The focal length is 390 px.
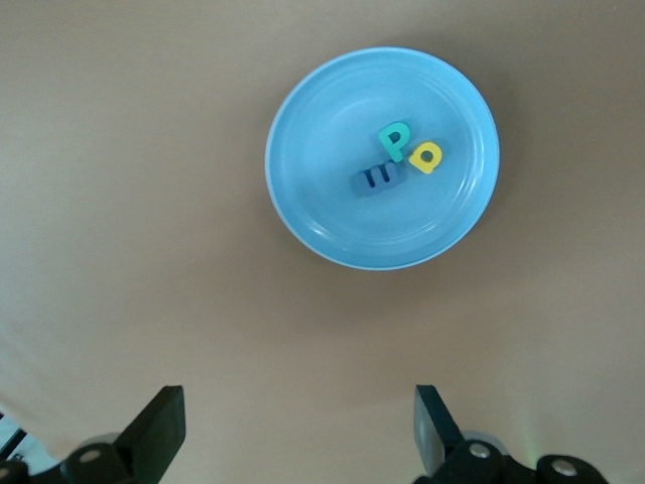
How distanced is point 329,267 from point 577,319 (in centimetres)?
27.5

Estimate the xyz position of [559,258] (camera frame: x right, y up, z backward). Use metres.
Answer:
(0.233, -0.012, -0.385)

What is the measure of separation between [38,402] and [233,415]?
298 mm

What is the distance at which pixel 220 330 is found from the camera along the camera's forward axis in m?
0.473

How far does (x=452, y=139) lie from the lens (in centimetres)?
33.2

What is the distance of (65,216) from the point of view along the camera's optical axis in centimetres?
41.2

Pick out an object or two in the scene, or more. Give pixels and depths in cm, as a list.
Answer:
- blue plate (303,112): 33.0 cm

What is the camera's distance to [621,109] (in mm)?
315

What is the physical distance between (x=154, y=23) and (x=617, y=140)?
39.5 centimetres

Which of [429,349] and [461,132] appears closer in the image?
[461,132]

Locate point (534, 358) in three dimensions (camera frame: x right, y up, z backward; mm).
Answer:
(243, -131, -452)

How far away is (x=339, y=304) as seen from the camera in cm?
43.8

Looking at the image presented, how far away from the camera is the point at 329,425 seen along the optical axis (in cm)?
54.5

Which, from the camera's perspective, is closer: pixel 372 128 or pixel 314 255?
pixel 372 128

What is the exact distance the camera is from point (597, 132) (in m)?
0.325

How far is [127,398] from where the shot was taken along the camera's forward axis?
557mm

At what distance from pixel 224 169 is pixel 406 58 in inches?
7.41

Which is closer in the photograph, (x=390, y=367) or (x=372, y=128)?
(x=372, y=128)
